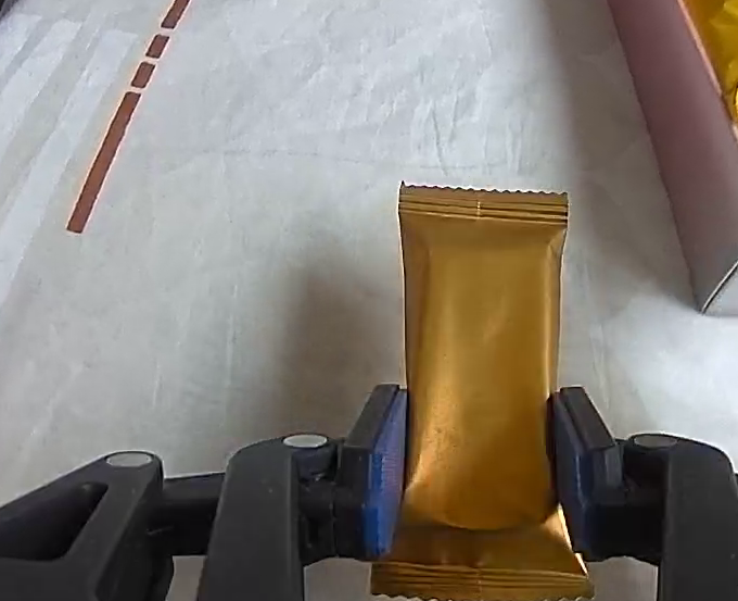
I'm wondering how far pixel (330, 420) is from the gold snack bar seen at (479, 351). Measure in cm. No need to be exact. 6 centimetres
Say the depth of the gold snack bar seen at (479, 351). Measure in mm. Estimated at 159 millimetres.
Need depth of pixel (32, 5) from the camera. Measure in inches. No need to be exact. 10 inches from the camera.
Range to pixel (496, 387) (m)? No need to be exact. Roughly 0.15 metres from the viewpoint.
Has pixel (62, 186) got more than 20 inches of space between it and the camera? No
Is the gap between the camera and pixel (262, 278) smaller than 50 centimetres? Yes
